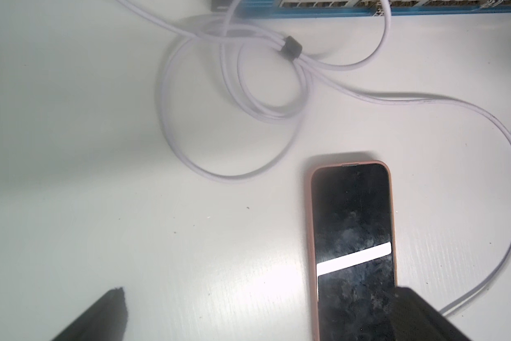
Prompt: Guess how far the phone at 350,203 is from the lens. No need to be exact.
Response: 9 in

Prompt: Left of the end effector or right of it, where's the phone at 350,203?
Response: right

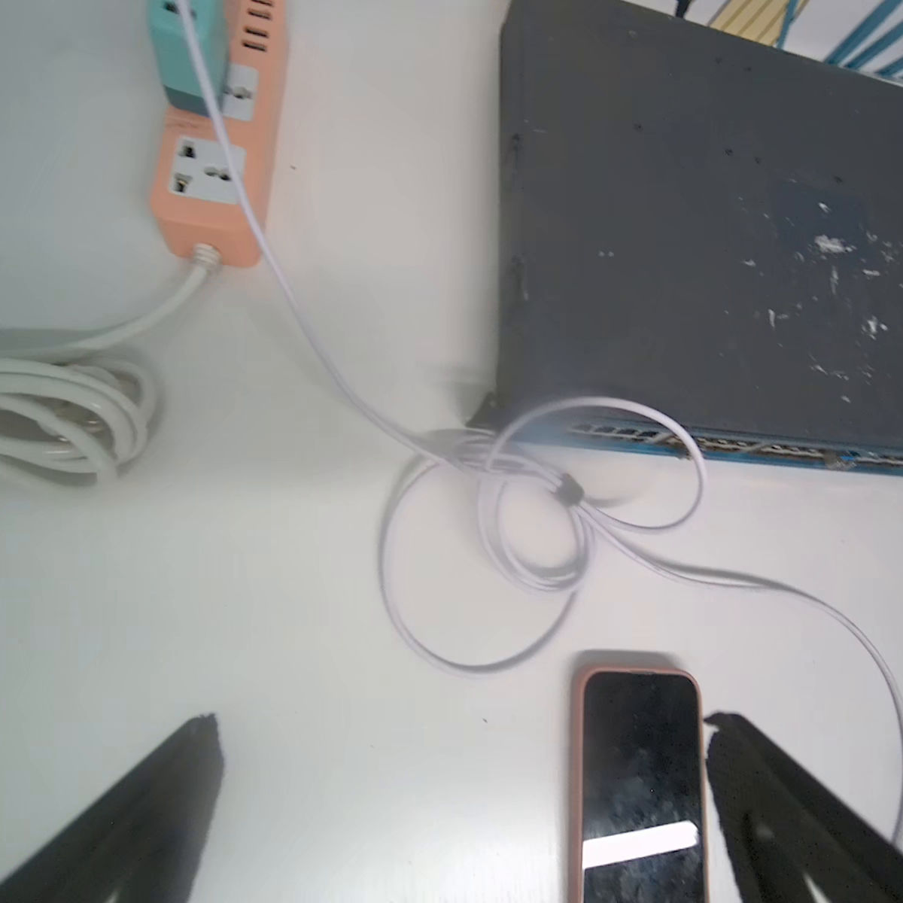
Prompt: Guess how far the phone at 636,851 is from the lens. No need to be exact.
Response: 10 in

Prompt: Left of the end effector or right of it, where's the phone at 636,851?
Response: right

